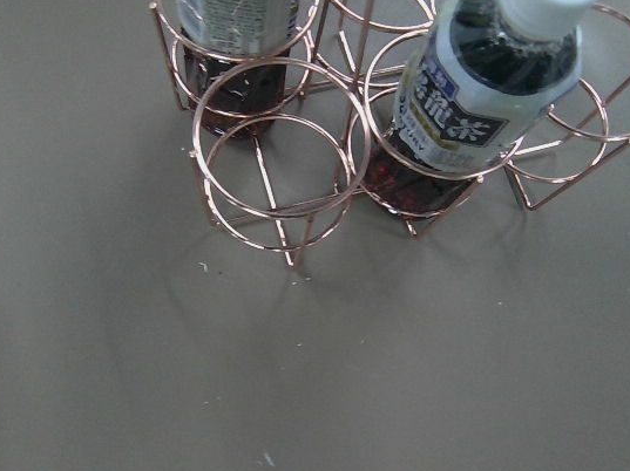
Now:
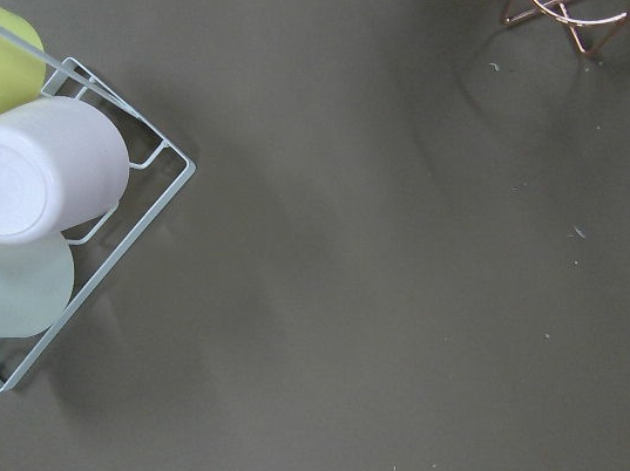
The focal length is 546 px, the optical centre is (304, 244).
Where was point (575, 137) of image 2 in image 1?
[275, 352]
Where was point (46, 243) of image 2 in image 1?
out of view
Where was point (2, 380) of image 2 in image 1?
out of view
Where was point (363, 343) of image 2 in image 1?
out of view
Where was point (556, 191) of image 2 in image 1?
[249, 410]
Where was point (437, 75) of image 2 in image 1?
[143, 267]
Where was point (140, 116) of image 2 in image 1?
out of view
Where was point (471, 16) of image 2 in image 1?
[188, 212]
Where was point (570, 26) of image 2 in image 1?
[283, 237]
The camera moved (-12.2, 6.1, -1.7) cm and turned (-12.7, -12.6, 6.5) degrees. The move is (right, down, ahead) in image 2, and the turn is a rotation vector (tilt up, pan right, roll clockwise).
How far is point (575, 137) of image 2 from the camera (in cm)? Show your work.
Same point in image 1: (275, 352)
Lens distortion: small
Corrected for the turn = (275, 352) rotated by (12.7, 12.6, -6.5) degrees = (401, 226)
Disparity in x = 401 - 575 = -174 px
Pixels from centre = 401 - 304 = 97 px
Depth = (focal length × move right - pixels from centre × move ahead) / disparity = (546 × (-12.2) - 97 × (-1.7)) / (-174) = (-6661.2 - (-164.9)) / (-174) = -6496.3 / (-174) = 37.3 cm
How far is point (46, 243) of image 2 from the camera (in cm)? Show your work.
Same point in image 1: out of view, so can't triangulate
Depth ≈ 30.7 cm
